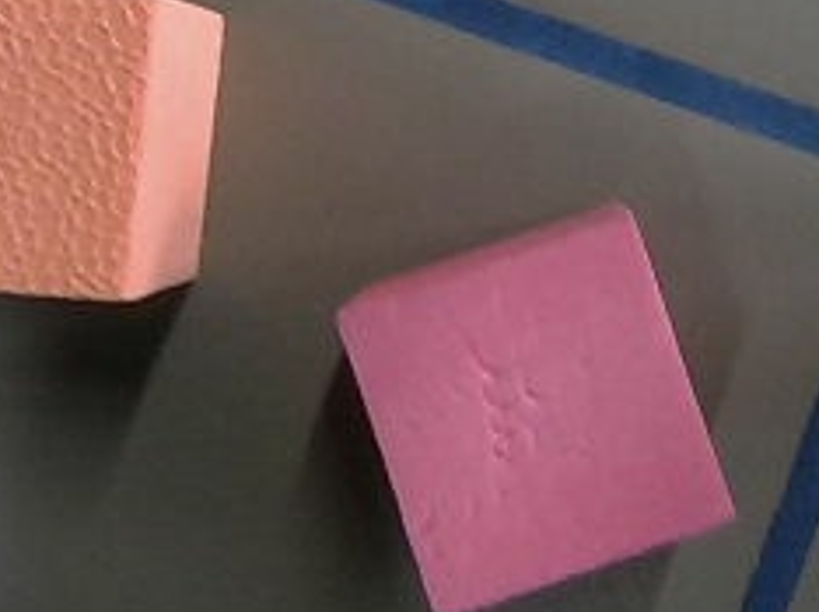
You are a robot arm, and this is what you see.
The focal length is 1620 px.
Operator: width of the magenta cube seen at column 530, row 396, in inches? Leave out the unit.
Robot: 2.3
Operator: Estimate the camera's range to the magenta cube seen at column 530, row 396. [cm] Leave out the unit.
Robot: 30.5
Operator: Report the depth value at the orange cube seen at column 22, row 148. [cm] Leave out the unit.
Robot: 30.9
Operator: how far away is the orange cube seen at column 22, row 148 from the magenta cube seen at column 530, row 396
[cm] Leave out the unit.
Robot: 10.7
